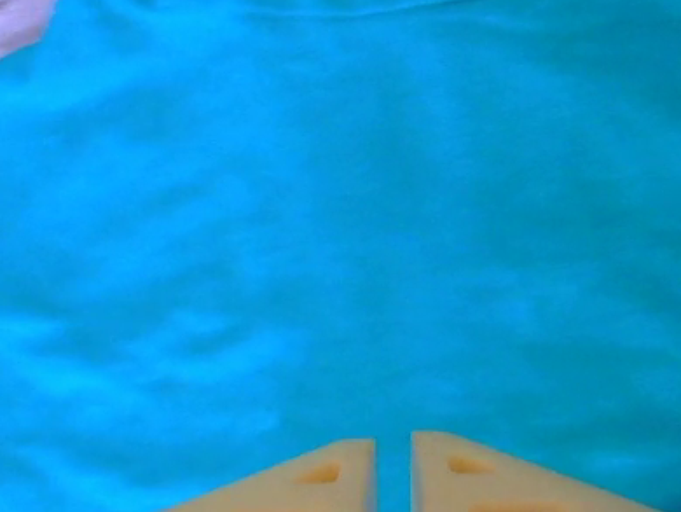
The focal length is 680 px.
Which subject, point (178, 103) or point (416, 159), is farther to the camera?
point (178, 103)

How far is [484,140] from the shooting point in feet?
0.415

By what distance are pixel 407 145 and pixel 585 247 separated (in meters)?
0.040

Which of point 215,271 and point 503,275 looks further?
point 215,271

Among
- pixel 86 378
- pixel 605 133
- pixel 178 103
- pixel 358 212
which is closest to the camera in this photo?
pixel 605 133

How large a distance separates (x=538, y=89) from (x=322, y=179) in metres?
0.049

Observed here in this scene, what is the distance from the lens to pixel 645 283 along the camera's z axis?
0.116 meters

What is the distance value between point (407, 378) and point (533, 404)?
0.026 m

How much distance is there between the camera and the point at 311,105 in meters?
0.144

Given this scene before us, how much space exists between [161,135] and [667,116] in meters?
0.114

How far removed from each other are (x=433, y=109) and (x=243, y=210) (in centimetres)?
5.1

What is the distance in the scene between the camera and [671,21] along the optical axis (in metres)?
0.108

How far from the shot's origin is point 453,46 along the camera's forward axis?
128mm

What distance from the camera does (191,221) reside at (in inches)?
6.51

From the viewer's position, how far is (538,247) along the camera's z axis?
0.406 feet

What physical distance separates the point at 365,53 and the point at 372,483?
0.087 meters

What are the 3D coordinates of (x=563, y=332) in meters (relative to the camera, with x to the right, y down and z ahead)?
(0.041, 0.014, 0.124)

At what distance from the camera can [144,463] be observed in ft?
0.600

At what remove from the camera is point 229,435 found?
0.549 feet

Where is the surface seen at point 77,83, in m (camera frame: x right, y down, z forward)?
(-0.069, -0.045, 0.180)

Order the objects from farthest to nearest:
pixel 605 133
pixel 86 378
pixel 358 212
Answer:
1. pixel 86 378
2. pixel 358 212
3. pixel 605 133

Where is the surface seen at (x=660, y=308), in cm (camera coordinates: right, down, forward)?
(5.5, 0.9, 11.5)

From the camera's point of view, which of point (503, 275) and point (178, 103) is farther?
point (178, 103)
